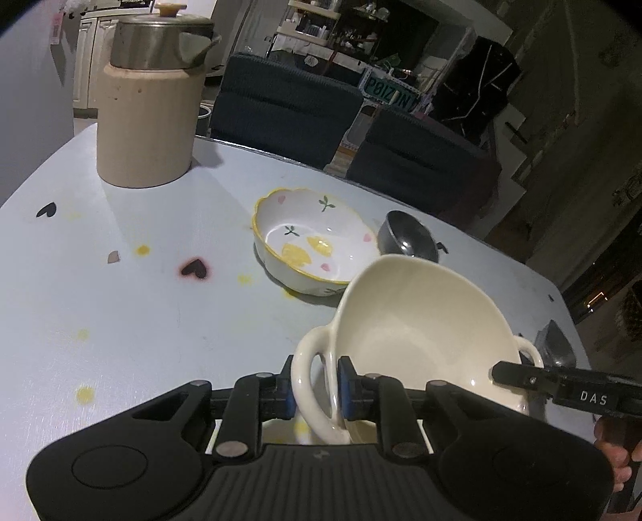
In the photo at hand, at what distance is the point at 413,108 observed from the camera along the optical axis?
1.60 meters

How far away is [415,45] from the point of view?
1.50 meters

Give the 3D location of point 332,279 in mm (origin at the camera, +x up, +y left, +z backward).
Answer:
(16, -14, -336)

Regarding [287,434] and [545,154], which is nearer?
[287,434]

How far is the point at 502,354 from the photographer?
0.21 m

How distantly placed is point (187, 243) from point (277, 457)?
0.937ft

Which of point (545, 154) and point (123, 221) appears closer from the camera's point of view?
point (123, 221)

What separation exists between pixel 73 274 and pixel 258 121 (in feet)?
2.25

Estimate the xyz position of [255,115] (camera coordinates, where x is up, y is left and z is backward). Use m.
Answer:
(0.491, 0.175, -0.708)

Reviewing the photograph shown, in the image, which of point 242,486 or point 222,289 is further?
point 222,289

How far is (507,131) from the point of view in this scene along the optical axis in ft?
5.17

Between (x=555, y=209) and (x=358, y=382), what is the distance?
320.4cm

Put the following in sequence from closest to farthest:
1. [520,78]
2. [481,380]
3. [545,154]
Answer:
[481,380]
[520,78]
[545,154]

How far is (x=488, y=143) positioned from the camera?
5.516 feet

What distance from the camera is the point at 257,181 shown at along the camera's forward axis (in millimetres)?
408

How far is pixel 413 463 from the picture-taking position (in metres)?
0.06

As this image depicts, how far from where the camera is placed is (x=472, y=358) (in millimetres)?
218

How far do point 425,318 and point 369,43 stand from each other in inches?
78.68

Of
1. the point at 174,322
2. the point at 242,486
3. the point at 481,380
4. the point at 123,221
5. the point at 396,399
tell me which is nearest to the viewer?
the point at 242,486

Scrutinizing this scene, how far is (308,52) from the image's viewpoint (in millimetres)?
1389

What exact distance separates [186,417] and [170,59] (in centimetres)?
32.6

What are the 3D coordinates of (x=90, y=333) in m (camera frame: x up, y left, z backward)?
(-0.034, 0.194, -0.198)

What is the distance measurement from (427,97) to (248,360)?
1959 mm
